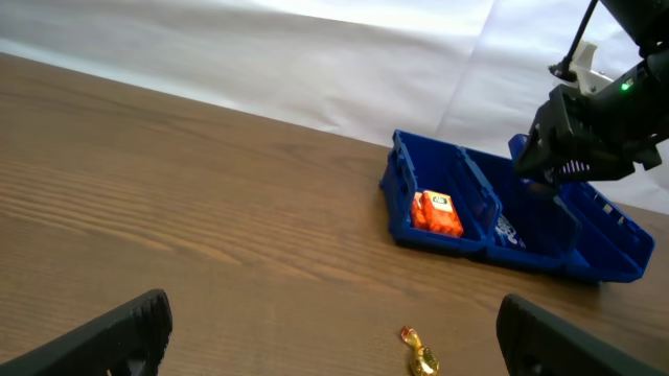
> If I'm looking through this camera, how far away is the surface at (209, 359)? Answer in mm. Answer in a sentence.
The range from the camera to the surface at (209, 359) is 235mm.
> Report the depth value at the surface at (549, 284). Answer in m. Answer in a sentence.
The surface at (549, 284) has a depth from the camera of 0.403m.
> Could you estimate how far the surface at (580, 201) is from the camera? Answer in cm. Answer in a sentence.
The depth of the surface at (580, 201) is 47.3cm.
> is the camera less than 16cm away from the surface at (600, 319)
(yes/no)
no
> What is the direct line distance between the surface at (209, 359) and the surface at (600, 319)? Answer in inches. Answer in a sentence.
The surface at (209, 359) and the surface at (600, 319) sit about 16.2in from each other.
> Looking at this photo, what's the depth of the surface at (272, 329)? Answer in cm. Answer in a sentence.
The surface at (272, 329) appears at a camera distance of 26.7cm.
